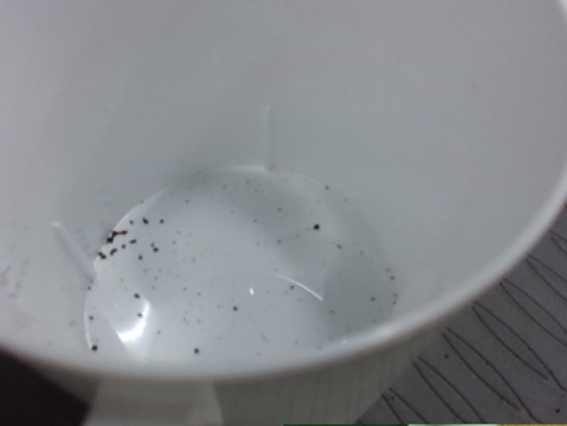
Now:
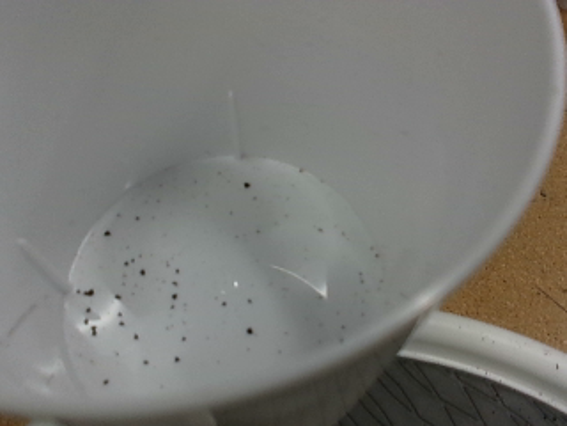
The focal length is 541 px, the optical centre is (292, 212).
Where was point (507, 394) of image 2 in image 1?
out of view
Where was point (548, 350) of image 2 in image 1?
out of view
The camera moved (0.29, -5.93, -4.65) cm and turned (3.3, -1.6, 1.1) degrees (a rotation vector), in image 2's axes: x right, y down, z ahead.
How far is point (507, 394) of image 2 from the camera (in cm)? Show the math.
In image 1: out of view, so can't triangulate
Depth by eye ≈ 18.7 cm
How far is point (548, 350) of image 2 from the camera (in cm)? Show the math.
In image 1: out of view, so can't triangulate
Depth by eye ≈ 18.5 cm
